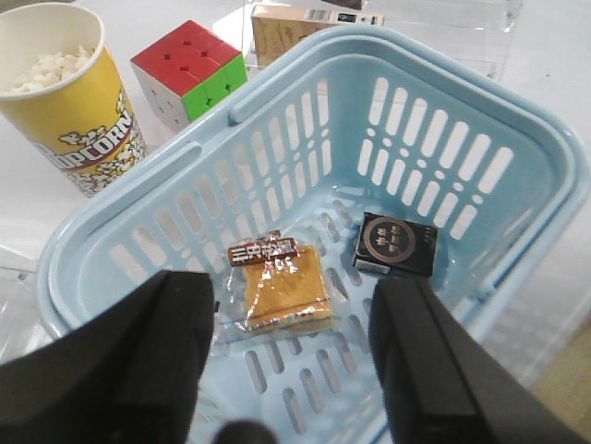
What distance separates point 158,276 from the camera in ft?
0.354

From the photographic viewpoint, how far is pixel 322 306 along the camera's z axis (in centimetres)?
38.7

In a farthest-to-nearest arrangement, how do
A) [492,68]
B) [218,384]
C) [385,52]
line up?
[492,68] → [218,384] → [385,52]

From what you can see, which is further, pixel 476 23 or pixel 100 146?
pixel 476 23

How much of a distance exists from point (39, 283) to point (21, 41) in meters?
0.261

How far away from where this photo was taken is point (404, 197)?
45.6cm

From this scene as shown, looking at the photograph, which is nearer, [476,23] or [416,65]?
[416,65]

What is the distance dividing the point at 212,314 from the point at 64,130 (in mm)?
356

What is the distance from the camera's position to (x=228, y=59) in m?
0.489

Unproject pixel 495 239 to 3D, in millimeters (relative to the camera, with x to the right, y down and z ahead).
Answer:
(160, 30, 367)

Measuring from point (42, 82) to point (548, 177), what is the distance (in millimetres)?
421

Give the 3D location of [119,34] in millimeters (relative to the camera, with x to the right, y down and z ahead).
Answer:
(-255, -241, 659)

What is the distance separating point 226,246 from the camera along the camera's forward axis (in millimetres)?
414

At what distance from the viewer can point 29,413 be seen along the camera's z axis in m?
0.063

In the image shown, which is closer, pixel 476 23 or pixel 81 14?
pixel 81 14

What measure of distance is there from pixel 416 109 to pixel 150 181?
264 millimetres

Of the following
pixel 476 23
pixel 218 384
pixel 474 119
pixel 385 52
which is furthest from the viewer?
pixel 476 23

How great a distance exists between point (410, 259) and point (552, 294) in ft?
0.473

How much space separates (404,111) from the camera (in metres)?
0.380

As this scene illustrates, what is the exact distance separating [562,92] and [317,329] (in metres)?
0.427

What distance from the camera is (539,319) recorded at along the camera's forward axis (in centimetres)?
42.2

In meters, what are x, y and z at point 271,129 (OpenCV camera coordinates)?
(-0.020, -0.058, 0.369)

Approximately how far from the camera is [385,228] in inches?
17.14
